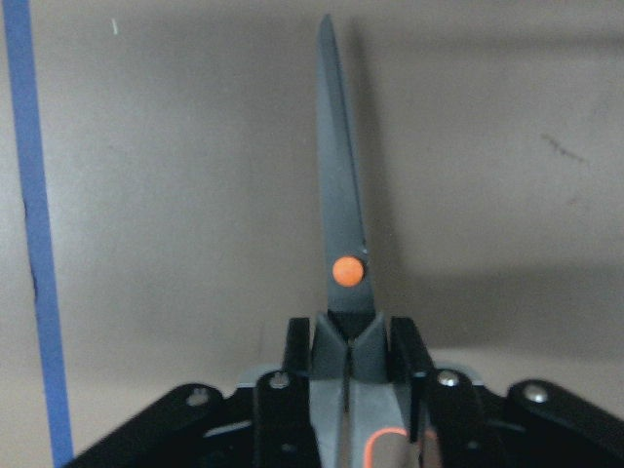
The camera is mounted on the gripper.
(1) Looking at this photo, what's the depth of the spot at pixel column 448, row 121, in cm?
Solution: 15.4 cm.
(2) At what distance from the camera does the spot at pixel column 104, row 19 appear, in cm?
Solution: 16.2 cm.
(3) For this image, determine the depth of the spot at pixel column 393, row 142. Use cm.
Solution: 15.7 cm.
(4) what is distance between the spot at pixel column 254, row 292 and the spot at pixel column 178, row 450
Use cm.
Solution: 8.1 cm.
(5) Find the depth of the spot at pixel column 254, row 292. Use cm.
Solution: 17.0 cm.
